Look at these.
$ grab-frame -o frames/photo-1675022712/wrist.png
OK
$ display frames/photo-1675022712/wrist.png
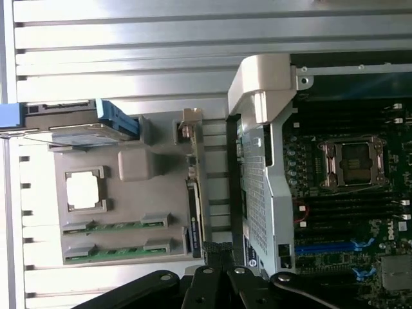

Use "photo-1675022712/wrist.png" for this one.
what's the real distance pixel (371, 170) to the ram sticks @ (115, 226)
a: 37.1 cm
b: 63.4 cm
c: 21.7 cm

a

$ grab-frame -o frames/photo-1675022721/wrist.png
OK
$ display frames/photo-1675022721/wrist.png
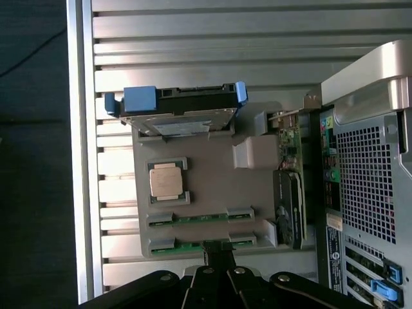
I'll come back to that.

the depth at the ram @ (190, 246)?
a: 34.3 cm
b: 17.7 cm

a

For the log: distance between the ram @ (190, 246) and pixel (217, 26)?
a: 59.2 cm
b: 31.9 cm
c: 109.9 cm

b

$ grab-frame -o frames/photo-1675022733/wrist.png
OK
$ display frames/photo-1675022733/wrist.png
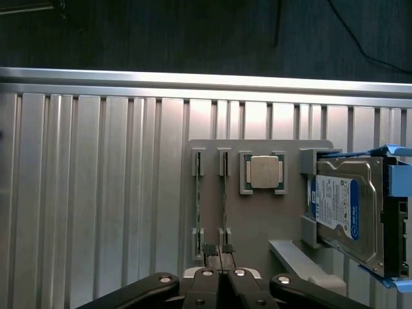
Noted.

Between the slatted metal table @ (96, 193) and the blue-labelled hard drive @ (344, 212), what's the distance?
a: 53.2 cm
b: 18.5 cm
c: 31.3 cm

c

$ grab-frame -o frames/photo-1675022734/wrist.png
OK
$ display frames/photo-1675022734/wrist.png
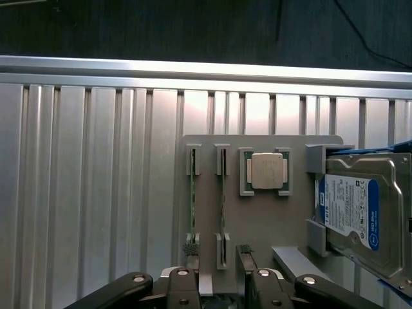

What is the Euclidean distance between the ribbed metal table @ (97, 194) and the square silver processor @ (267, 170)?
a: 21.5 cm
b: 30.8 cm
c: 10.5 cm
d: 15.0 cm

a

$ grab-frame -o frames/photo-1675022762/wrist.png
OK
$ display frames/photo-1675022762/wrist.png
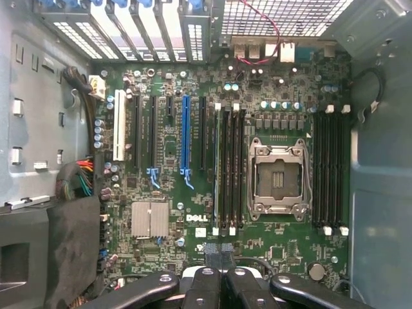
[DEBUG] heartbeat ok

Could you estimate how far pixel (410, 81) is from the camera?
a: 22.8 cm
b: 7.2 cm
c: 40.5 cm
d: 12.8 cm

a

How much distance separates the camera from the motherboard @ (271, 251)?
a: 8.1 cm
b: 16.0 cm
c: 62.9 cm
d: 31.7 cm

d

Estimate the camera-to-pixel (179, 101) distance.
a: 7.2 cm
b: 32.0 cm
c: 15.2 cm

b

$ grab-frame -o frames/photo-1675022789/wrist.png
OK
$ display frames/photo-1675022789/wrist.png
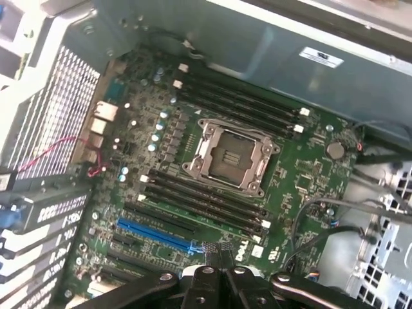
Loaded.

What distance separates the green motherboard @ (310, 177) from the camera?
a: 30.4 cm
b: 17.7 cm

a

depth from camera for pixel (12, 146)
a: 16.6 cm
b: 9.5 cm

a

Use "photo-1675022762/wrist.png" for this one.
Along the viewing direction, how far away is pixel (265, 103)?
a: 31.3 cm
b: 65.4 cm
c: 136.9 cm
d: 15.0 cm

a

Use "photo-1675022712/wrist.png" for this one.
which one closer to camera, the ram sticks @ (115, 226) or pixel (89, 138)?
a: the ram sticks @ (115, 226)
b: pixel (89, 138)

b

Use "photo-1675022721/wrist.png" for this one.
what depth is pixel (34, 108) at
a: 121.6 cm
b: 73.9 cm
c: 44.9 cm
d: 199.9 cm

a

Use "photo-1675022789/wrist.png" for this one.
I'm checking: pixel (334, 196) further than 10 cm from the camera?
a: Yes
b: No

a

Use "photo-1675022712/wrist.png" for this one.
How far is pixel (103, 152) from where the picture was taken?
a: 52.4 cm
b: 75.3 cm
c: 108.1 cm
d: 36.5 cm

d

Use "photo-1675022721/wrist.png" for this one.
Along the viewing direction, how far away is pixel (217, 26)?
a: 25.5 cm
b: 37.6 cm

b

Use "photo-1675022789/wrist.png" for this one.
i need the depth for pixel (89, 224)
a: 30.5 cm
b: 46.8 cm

a

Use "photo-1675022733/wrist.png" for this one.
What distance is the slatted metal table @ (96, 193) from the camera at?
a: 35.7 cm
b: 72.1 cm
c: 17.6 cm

a

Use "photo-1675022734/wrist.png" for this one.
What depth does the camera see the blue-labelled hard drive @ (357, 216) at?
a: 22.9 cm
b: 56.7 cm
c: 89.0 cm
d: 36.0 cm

a

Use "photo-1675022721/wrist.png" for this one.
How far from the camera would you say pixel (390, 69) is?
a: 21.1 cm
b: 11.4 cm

a

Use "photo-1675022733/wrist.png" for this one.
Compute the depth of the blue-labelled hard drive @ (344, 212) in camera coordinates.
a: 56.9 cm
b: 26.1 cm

b

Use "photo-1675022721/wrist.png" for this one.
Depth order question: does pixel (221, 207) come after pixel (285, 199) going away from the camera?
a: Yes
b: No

a

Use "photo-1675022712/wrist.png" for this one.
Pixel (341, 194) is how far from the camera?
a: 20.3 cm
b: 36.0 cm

b

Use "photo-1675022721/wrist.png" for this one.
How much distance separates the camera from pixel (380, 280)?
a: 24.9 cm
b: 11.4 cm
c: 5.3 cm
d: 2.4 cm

a

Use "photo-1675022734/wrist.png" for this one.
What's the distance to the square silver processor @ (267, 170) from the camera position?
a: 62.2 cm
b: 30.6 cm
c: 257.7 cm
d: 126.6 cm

b

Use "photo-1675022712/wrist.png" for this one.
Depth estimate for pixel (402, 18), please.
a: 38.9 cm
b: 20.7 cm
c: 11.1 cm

a

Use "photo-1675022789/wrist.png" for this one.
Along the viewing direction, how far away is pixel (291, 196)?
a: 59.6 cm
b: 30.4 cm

b

